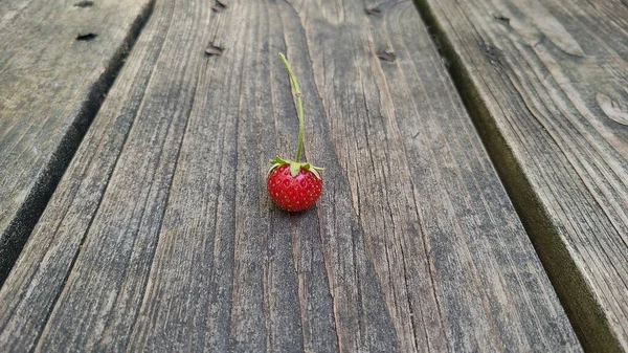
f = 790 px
[request] wondering how long the strawberry calyx at (295, 167) is
Measure in inches.
[reply] 0.7 inches
[request] Not the length, the width: how wide is the strawberry at (295, 172) in inches?
[reply] 0.6 inches
[request] depth of the strawberry calyx at (295, 167)
Measure in inches.
[reply] 9.9 inches
[request] distance camera the strawberry at (295, 172)
Measure in inches.
[reply] 9.7 inches
